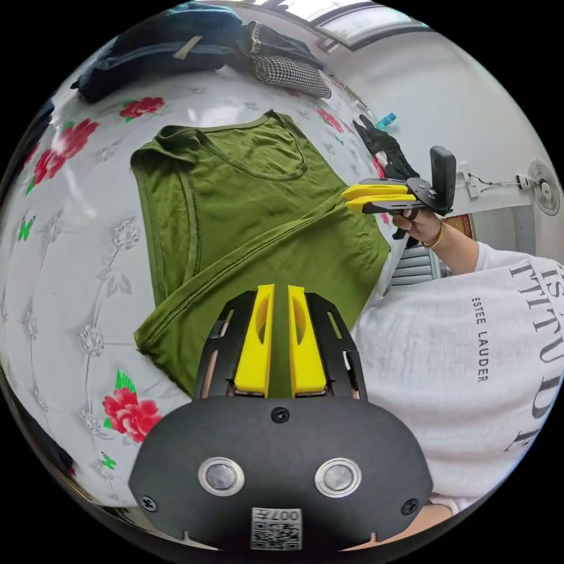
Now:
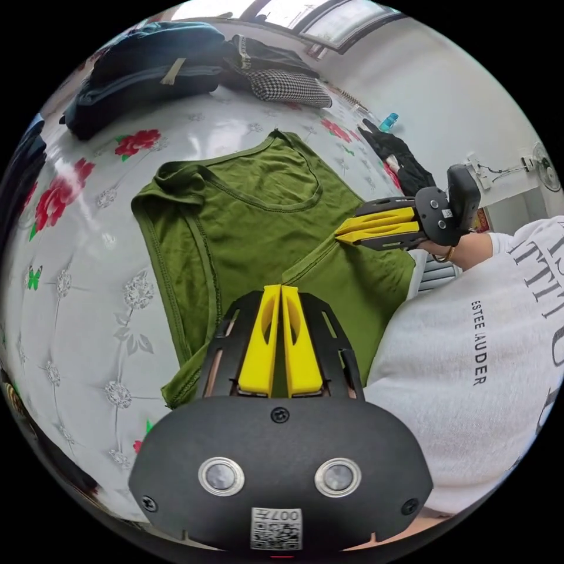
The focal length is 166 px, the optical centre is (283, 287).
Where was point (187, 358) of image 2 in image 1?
[163, 298]
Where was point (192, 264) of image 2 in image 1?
[179, 212]
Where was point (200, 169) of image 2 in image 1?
[197, 133]
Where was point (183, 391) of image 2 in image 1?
[154, 333]
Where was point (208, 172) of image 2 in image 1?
[204, 137]
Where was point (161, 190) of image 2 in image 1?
[160, 146]
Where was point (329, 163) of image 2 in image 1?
[317, 146]
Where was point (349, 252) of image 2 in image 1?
[327, 226]
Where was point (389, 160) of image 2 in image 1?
[378, 155]
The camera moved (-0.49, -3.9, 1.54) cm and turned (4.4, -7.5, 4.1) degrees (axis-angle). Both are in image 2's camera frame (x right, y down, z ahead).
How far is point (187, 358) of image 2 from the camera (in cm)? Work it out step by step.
Match in image 1: (163, 298)
Lens distortion: too large to triangulate
Estimated depth: about 13.8 cm
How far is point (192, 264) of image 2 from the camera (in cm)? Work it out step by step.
Match in image 1: (179, 212)
Lens distortion: too large to triangulate
Estimated depth: about 15.8 cm
